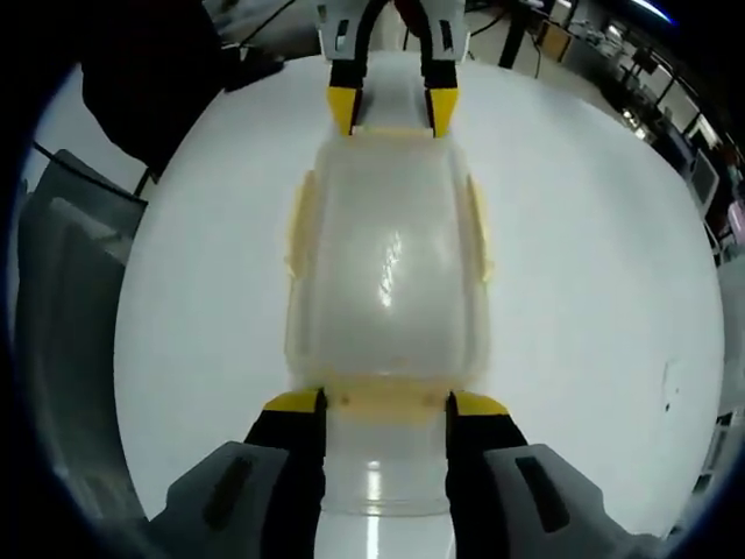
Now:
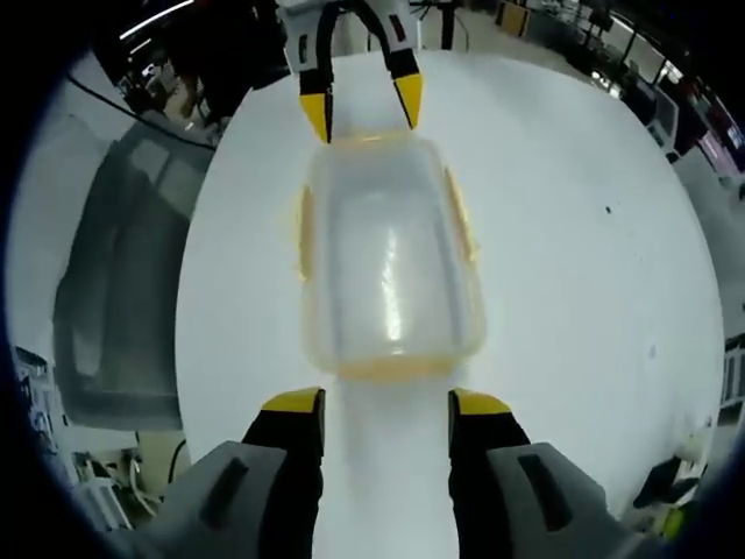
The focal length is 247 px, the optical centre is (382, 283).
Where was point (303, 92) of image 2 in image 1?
moved
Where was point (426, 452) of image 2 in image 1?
out of view
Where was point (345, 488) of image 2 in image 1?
out of view
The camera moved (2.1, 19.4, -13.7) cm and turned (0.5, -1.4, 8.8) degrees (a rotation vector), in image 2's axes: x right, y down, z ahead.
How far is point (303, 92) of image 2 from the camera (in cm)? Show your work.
In image 1: it moved, so can't triangulate
Depth by eye ≈ 14.4 cm
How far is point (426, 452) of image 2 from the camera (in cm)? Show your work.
In image 1: out of view, so can't triangulate
Depth by eye ≈ 17.2 cm
